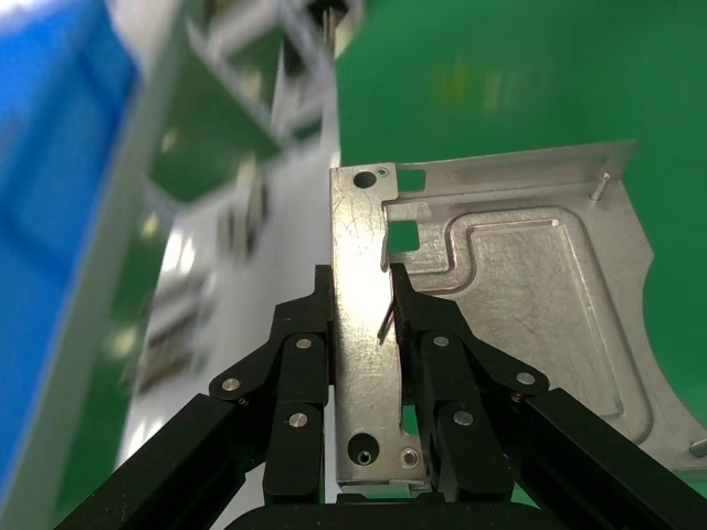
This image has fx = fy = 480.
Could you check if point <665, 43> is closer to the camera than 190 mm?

no

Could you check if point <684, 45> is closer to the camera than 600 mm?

yes

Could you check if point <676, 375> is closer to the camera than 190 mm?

no

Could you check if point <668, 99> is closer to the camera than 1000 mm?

yes

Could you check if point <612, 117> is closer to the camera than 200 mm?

no

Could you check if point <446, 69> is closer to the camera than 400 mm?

no

